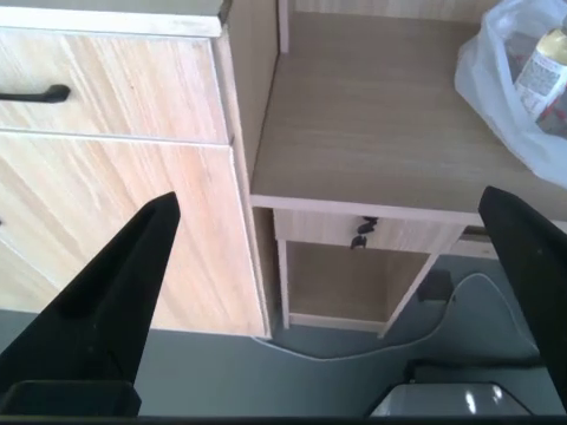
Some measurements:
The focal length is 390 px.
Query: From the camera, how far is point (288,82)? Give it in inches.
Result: 25.6 in.
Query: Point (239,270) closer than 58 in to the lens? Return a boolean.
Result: True
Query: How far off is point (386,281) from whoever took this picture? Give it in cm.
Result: 100.9 cm.
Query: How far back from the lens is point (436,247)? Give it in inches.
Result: 23.8 in.
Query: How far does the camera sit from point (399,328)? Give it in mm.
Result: 1096 mm.
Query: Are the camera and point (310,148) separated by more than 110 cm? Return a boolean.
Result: False
